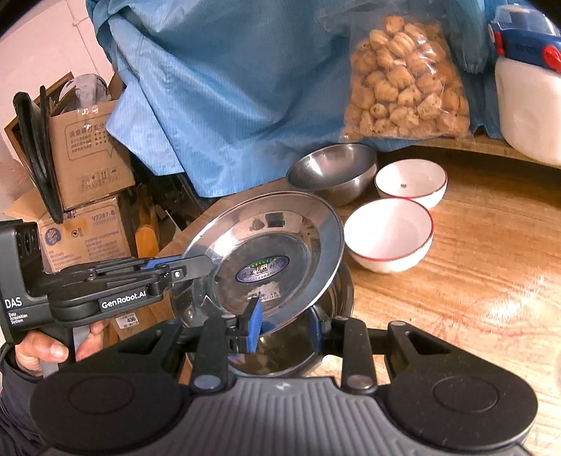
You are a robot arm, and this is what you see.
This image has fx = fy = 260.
Operator: The surface at <80, 294> — depth in metres? Answer in a sentence.
Robot: I'd estimate 0.131m.
Operator: How far is the surface at <500, 289> located from the surface at <238, 81> in metres? Tell me briefly.
Robot: About 0.481m, straight-line.
Operator: If you measured straight from the surface at <80, 294> to the surface at <210, 413> with a ruler, what would you get in metres? Tell me briefly.
Robot: ~0.147m
Operator: Which one's further back, the surface at <251, 336> or the surface at <238, 81>? Answer in a sentence.
Robot: My answer is the surface at <238, 81>.
Operator: What's the range from the camera to the surface at <500, 289> in metres? Tell me briefly.
Robot: Maybe 0.163m.
Operator: How far does the surface at <210, 413> lie from the point of view of this shot in metres? Tell me briefly.
Robot: 0.045m from the camera.
Operator: Which is closer to the camera if you compare the surface at <450, 266> and the surface at <381, 256>? Answer in a sentence.
Robot: That would be the surface at <450, 266>.
Operator: How far is the surface at <251, 336> to the surface at <381, 256> in metres? Tell me briefly.
Robot: Approximately 0.179m.
